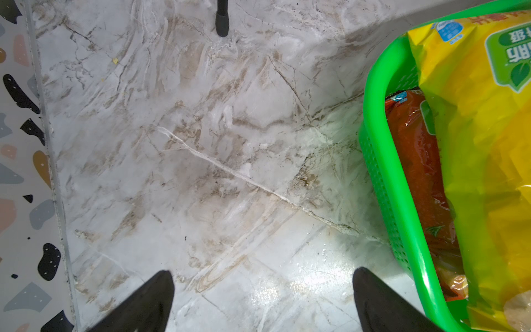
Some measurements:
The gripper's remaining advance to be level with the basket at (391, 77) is 11.0 cm.
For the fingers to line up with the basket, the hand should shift 10.8 cm to the right.
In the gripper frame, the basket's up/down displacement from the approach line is 8.4 cm up.
